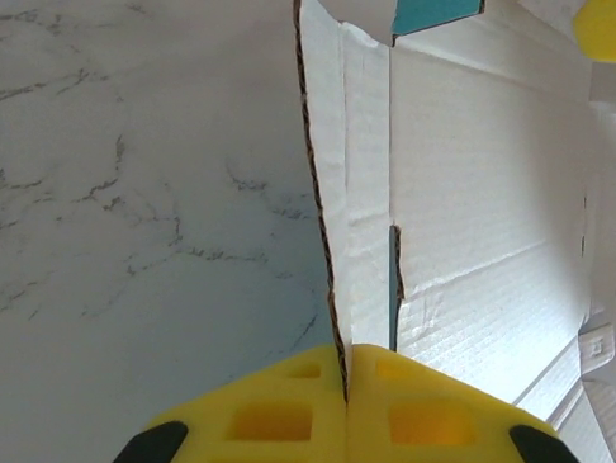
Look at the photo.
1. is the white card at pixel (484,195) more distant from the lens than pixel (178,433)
Yes.
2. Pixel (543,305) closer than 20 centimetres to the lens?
No.
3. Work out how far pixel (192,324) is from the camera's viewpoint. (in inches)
7.0 inches.
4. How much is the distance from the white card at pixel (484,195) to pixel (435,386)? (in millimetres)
138 millimetres.
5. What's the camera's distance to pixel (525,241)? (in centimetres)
22.1 centimetres.
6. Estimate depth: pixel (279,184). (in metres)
0.215 metres.
